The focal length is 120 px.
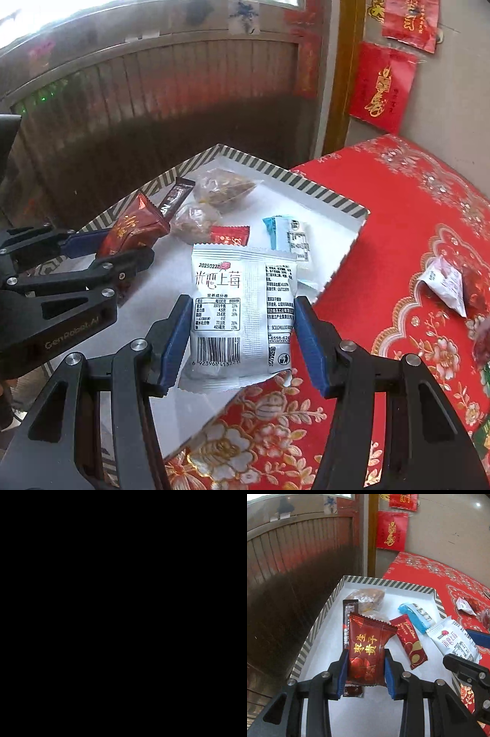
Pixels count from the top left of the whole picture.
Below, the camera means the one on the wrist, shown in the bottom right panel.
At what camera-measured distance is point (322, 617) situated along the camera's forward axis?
183mm

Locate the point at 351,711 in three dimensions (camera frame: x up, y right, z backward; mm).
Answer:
(-119, -20, -108)

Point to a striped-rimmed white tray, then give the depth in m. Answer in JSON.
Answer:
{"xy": [321, 622], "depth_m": 0.179}

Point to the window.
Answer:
[297, 494]

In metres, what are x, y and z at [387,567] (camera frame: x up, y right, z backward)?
(0.326, 0.133, -0.730)

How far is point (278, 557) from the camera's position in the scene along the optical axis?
193mm

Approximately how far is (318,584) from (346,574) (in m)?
0.20

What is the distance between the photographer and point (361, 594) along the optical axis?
20.7 cm

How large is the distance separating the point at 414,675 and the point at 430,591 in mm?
232

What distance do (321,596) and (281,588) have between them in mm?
185

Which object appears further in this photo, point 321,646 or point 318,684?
point 321,646

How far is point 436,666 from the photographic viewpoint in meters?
0.15

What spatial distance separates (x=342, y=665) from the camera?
0.09 m

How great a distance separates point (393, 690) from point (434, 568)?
1.808 feet

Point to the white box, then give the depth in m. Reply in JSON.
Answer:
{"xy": [321, 662], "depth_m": 0.151}

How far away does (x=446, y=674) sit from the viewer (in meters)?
0.14

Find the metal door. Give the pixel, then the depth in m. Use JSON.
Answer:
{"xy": [272, 586], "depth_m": 0.206}

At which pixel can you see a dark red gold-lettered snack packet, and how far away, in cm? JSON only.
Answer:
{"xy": [367, 649], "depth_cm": 10.1}

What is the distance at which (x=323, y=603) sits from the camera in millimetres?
439

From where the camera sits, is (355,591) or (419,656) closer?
(419,656)

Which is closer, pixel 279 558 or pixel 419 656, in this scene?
pixel 419 656

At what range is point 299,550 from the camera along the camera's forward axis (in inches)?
9.62
